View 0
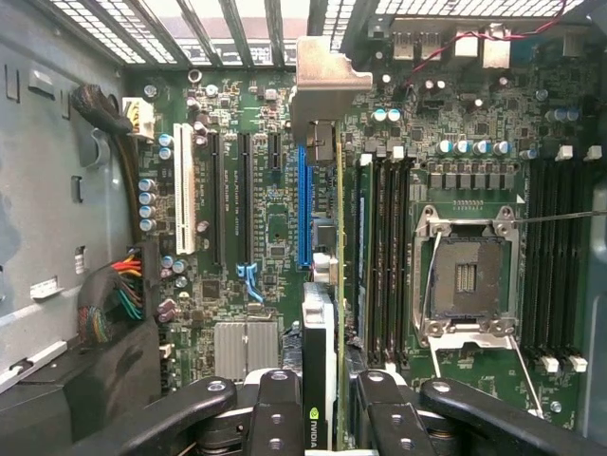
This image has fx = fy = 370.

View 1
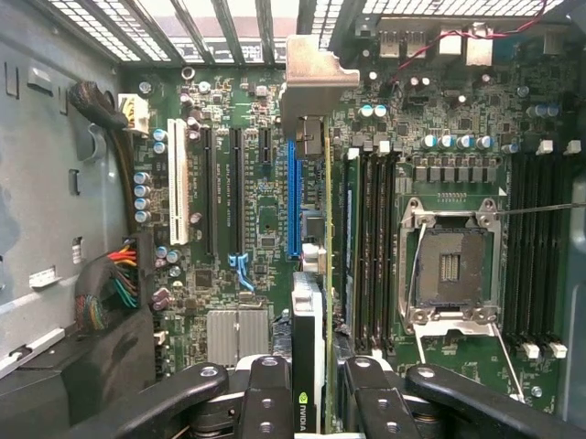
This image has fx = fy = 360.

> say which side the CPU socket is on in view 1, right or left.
right
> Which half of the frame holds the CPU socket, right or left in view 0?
right
